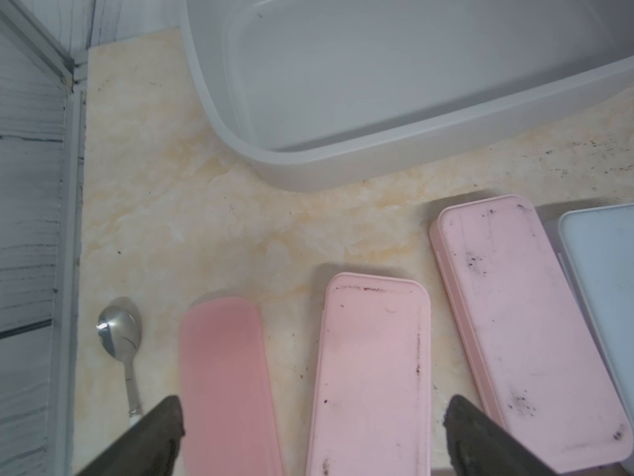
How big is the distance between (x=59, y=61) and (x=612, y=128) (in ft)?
2.146

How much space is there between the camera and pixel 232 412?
205mm

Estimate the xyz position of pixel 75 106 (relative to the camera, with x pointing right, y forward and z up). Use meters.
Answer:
(-0.318, 0.340, 0.161)

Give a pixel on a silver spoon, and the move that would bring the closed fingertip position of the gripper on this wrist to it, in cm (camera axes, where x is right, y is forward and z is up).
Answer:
[119, 330], offset (-17.4, 13.6, -2.4)

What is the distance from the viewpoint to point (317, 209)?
26.9 centimetres

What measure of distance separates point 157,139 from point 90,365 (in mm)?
231

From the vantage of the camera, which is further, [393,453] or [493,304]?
[493,304]

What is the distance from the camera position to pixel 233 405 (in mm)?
207

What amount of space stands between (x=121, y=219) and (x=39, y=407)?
197 mm

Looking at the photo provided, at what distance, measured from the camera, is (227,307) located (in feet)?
0.767

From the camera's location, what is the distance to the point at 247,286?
0.249 metres

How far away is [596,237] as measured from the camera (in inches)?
9.00

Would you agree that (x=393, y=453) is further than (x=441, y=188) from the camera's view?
No

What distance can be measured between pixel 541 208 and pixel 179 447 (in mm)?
328

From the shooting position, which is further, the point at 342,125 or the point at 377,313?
the point at 342,125

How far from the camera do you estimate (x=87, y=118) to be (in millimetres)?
319

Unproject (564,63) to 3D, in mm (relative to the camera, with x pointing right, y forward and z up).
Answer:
(266, 309, 176)

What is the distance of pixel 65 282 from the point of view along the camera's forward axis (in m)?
0.274
